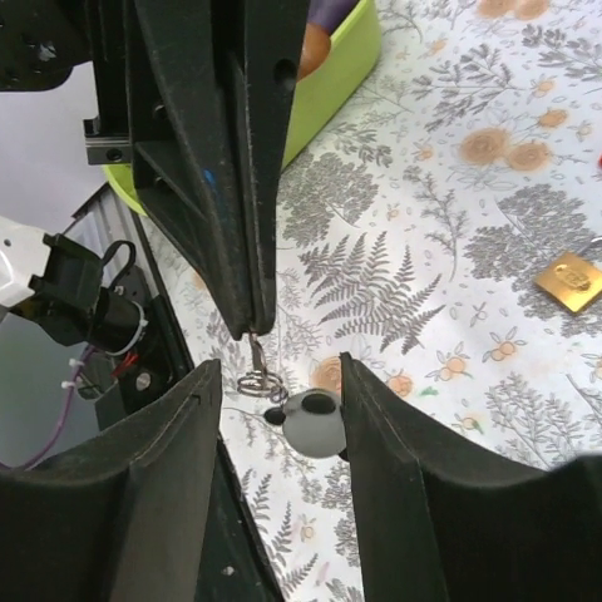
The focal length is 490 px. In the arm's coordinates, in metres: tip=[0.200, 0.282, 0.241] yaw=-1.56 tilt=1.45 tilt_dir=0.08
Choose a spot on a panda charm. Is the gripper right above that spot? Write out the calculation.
Panda charm: at (309, 417)
Where the gripper would land: (328, 401)
Gap right in the picture ≈ -0.008 m
Gap up in the picture ≈ -0.005 m
Picture right, in the arm's axes = (cos(yaw), sin(yaw)) = (cos(-1.56), sin(-1.56)) = (0.011, -1.000)
Picture up, in the arm's axes = (-sin(yaw), cos(yaw)) = (1.000, 0.011)
Move = gap right · picture right + gap up · picture up = -0.008 · (0.011, -1.000) + (-0.005) · (1.000, 0.011) = (-0.005, 0.008) m
New position = tip + move = (0.200, 0.282) + (-0.005, 0.008) = (0.195, 0.290) m
Distance to move = √((-0.005)² + 0.008²) = 0.009 m
Lined up (within 0.02 m)? 0.009 < 0.02, so yes
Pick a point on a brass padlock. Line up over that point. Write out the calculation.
Brass padlock: at (571, 279)
Where the gripper would land: (328, 401)
Gap right in the picture ≈ 0.093 m
Gap up in the picture ≈ 0.125 m
Picture right, in the arm's axes = (cos(yaw), sin(yaw)) = (cos(-1.56), sin(-1.56)) = (0.011, -1.000)
Picture up, in the arm's axes = (-sin(yaw), cos(yaw)) = (1.000, 0.011)
Move = gap right · picture right + gap up · picture up = 0.093 · (0.011, -1.000) + 0.125 · (1.000, 0.011) = (0.126, -0.092) m
New position = tip + move = (0.200, 0.282) + (0.126, -0.092) = (0.326, 0.190) m
Distance to move = √(0.126² + (-0.092)²) = 0.156 m
Already lined up (within 0.02 m)? 0.156 ≥ 0.02, so no
